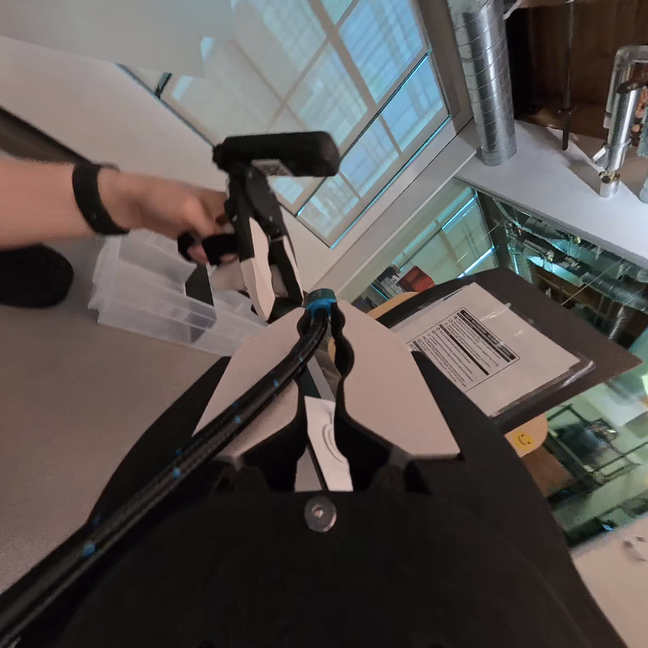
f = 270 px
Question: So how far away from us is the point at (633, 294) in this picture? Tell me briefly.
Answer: Seen from the camera, the point at (633, 294) lies at a depth of 10 ft.

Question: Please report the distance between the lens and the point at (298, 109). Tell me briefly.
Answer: In this image, the depth of the point at (298, 109) is roughly 8 ft.

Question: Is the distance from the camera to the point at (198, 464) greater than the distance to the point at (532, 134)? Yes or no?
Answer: No

